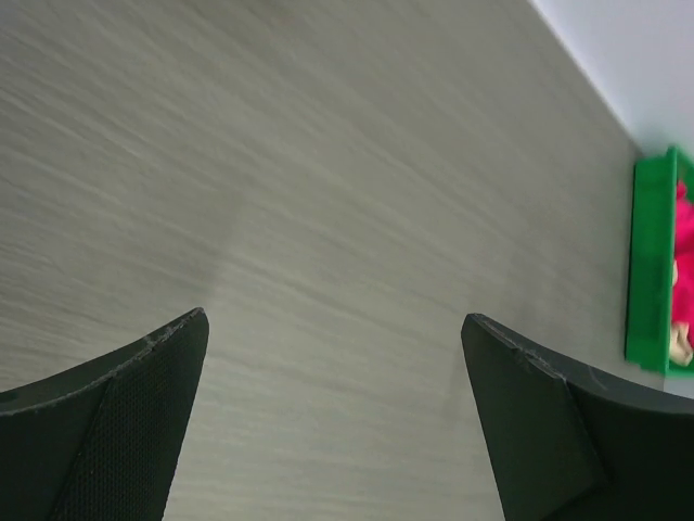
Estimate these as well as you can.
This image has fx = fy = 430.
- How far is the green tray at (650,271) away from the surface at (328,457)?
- approximately 61 cm
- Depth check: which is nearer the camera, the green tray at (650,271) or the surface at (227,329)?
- the surface at (227,329)
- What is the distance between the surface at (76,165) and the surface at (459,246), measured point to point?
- approximately 36 cm
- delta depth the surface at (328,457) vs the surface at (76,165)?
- approximately 10 cm
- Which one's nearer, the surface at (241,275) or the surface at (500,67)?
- the surface at (241,275)
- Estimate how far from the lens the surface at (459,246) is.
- approximately 46 cm
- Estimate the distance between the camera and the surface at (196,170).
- approximately 30 cm
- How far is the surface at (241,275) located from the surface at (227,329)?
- approximately 4 cm
